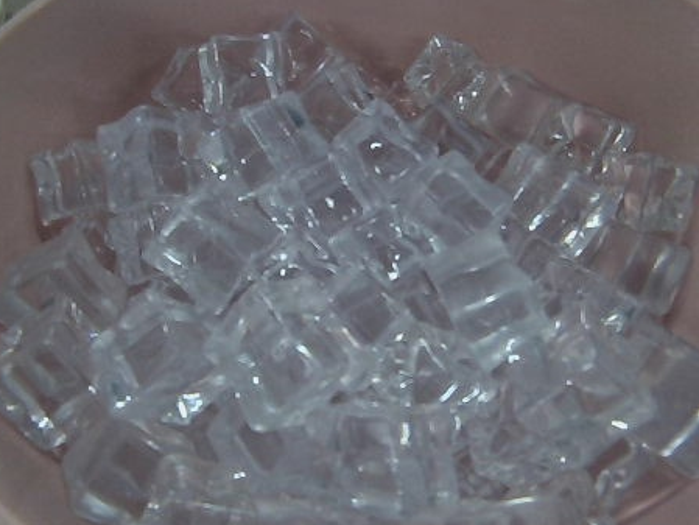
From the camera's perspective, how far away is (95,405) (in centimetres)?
15.4

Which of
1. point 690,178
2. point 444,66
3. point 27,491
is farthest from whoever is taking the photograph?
point 444,66

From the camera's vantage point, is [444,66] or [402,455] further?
[444,66]

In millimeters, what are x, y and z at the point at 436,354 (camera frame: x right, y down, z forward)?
(20, 21, 165)

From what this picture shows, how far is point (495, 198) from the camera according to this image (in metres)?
0.193

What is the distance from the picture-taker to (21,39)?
18.0cm

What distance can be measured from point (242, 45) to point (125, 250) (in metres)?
0.072

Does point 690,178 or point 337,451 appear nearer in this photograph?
point 337,451

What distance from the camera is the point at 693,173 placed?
0.197 meters

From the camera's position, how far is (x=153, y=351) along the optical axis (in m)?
0.157

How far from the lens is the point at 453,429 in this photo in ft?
0.517

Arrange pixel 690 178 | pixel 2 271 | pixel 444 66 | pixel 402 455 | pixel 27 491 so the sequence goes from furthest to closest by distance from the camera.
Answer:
pixel 444 66
pixel 690 178
pixel 2 271
pixel 402 455
pixel 27 491

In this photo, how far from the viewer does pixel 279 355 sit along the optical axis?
0.157 m

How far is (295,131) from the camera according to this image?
0.195 m

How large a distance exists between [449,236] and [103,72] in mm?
109

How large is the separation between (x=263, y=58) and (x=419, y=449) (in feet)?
0.397

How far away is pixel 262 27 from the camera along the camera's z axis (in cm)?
22.9

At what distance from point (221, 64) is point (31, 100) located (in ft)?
0.176

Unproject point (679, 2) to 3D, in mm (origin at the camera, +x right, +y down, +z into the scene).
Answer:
(86, -68, 189)

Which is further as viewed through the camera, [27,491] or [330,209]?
[330,209]

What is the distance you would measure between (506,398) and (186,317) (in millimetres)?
73

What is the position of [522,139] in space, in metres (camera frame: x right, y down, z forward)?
(0.052, -0.037, 0.218)

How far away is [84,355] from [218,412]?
0.033m
